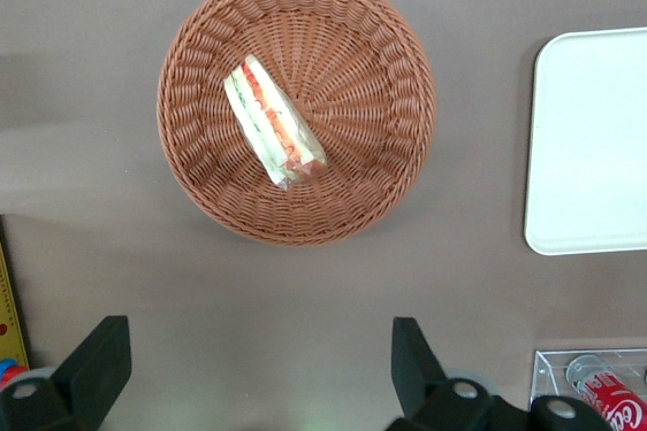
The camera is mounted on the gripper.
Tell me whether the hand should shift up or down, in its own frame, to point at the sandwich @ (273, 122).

The gripper should go up.

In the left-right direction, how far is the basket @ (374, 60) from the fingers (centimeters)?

Just about 9.9 centimeters to the right.

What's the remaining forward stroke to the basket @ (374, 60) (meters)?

Estimated 0.356 meters.

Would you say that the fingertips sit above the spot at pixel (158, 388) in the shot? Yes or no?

Yes.

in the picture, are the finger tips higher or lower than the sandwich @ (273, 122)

The finger tips are lower in the picture.

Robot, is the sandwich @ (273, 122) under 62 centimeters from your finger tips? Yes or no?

yes

